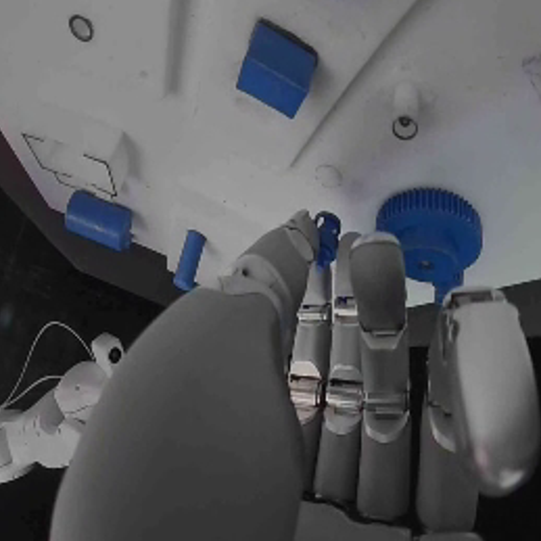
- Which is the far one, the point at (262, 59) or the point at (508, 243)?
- the point at (508, 243)
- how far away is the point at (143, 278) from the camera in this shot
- about 0.474 m
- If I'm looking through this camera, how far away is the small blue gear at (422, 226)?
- about 0.134 m
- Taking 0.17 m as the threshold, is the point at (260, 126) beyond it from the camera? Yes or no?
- no
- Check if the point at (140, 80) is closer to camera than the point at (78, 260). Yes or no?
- yes
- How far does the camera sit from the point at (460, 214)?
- about 0.122 m
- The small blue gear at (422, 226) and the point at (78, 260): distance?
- about 0.612 m
